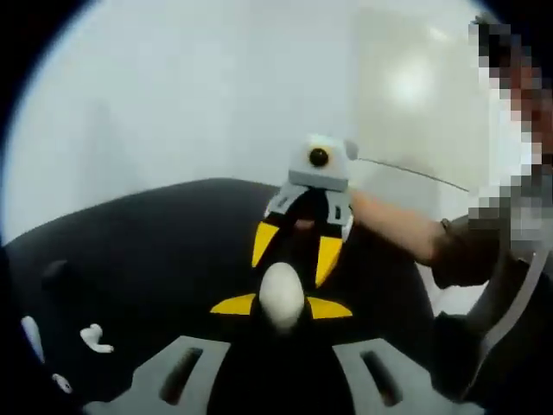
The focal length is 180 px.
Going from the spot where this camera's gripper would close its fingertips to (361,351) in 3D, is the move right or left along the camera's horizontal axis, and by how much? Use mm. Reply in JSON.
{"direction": "right", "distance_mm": 32}

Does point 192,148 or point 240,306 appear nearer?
point 240,306

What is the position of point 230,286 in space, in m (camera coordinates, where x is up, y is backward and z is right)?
(-0.072, -0.163, -0.050)

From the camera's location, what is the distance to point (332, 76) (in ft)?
1.64

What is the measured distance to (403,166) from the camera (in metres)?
0.51

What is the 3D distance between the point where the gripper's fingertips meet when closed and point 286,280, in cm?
2.2

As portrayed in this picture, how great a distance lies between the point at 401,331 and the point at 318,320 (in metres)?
0.11

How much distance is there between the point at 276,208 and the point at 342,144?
0.366 feet

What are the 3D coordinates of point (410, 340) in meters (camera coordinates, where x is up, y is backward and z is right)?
(-0.112, -0.100, 0.113)

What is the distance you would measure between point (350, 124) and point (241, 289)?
59.3cm

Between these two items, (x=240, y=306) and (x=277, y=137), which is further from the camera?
(x=277, y=137)

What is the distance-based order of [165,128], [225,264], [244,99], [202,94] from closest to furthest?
1. [225,264]
2. [165,128]
3. [202,94]
4. [244,99]

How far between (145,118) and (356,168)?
2.300 ft

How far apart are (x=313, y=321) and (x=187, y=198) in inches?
17.15

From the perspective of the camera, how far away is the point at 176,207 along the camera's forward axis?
13.89 inches

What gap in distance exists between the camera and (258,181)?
2.386ft

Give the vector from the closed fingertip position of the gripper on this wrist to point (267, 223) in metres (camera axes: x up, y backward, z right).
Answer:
(0.040, -0.057, -0.012)

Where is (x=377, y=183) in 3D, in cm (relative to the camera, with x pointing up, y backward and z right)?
(9.9, -55.6, 32.3)

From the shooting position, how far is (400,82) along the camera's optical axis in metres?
0.41

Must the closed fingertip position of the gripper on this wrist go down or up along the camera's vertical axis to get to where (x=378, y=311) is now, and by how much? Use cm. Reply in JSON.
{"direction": "down", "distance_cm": 4.5}

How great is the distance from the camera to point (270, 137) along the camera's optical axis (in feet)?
2.15

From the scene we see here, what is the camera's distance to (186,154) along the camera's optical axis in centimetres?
57.0

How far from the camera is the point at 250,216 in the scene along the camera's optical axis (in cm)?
35.1

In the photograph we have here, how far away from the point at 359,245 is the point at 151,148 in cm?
61.0

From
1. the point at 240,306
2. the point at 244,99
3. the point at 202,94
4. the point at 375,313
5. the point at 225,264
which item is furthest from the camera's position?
the point at 244,99

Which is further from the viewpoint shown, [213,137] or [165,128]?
[213,137]

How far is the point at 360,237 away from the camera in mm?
310
